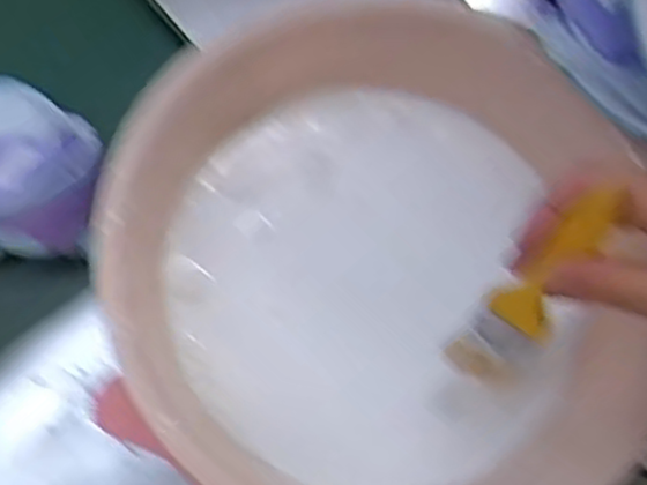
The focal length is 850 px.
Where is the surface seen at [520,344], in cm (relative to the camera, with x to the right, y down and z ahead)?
(10.0, 5.2, 45.2)

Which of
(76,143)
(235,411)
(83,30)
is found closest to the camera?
(235,411)

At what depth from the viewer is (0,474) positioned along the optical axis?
20.51 inches

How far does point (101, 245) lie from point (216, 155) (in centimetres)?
12.7

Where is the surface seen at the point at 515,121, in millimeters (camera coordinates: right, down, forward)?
(119, -76, 543)

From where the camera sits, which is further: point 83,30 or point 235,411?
point 83,30

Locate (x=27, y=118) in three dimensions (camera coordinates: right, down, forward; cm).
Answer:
(-21.4, -9.0, 59.0)

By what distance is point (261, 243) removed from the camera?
53.6cm

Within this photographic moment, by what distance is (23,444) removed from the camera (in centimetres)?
52.6

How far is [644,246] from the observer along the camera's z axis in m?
0.382

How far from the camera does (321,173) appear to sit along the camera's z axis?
1.812ft

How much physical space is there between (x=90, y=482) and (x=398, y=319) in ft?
0.715

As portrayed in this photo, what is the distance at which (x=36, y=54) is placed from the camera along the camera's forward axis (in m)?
0.683

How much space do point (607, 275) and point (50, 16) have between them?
49.8cm

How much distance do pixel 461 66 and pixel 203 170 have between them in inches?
6.85

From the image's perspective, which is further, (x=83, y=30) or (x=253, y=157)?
(x=83, y=30)

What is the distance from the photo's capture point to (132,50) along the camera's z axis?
0.682 m

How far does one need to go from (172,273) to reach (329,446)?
140mm

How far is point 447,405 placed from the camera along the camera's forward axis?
52.7cm

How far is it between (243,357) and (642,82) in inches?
10.81

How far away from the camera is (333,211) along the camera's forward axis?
55.0cm

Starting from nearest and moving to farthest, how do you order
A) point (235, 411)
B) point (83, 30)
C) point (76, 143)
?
point (235, 411), point (76, 143), point (83, 30)
